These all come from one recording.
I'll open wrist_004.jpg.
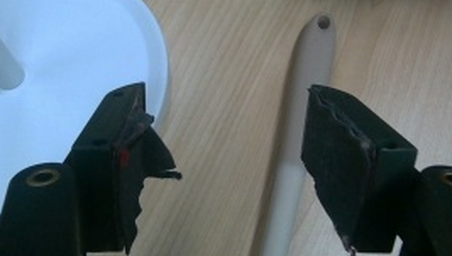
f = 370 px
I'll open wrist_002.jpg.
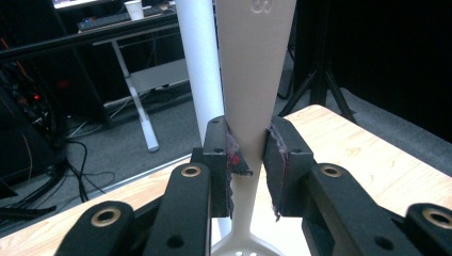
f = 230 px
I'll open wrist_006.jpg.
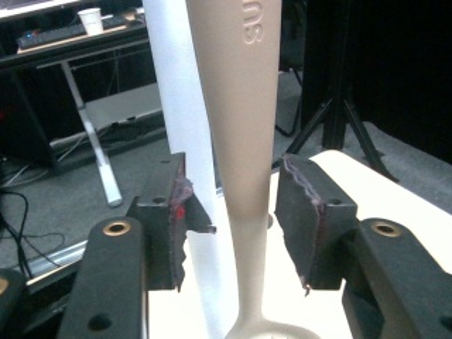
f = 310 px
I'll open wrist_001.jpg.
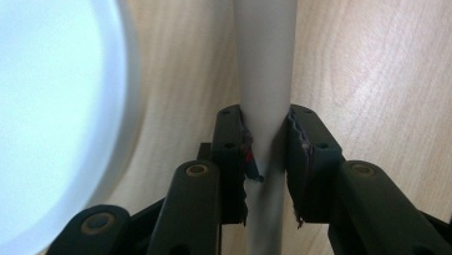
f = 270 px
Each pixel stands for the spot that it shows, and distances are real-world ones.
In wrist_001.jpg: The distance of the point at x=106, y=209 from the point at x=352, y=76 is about 0.115 metres.
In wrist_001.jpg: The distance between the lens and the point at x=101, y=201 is 0.143 metres.
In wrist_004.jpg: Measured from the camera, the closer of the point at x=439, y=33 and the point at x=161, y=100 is the point at x=161, y=100.
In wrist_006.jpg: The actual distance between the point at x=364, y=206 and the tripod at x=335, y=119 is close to 1.162 metres.
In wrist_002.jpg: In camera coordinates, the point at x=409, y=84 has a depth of 1.259 metres.
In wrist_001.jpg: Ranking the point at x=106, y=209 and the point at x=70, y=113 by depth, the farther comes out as the point at x=70, y=113.
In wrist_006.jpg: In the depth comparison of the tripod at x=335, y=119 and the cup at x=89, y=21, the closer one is the cup.
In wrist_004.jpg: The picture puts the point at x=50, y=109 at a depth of 0.224 metres.
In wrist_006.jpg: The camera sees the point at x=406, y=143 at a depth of 1.550 metres.
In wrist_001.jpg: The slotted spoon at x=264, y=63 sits 0.080 metres from the camera.
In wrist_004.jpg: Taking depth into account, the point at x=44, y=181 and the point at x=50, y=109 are 0.175 metres apart.
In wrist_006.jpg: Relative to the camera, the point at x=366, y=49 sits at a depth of 1.533 metres.
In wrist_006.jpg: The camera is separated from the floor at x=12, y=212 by 1.406 metres.
